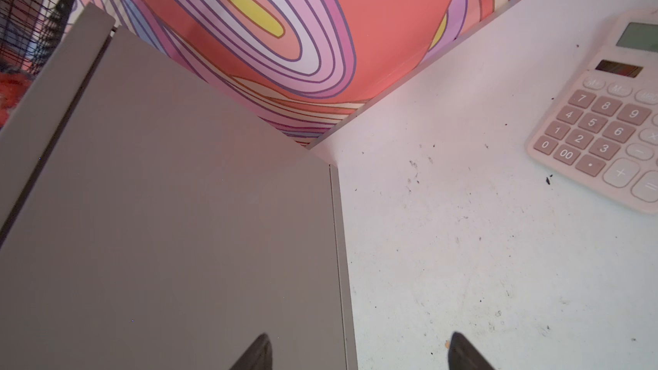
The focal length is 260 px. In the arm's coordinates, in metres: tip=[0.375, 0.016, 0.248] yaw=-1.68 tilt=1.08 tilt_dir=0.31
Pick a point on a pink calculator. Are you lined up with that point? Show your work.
Pink calculator: at (637, 127)
Spot straight below the gripper: (493, 343)
Offset right in the picture: about 0.159 m
Offset up in the picture: about 0.160 m
Picture right, in the arm's axes = (cos(yaw), sin(yaw)) = (cos(-1.68), sin(-1.68)) = (-0.109, -0.994)
Picture up, in the arm's axes = (-sin(yaw), cos(yaw)) = (0.994, -0.109)
Move = offset right * picture right + offset up * picture up = 0.159 * (-0.109, -0.994) + 0.160 * (0.994, -0.109) = (0.142, -0.175) m
Goal = tip + move = (0.375, 0.016) + (0.142, -0.175) = (0.517, -0.159) m
Length of the move = sqrt(0.142^2 + (-0.175)^2) = 0.225 m
Lined up (within 0.02 m)? 0.225 >= 0.02, so no
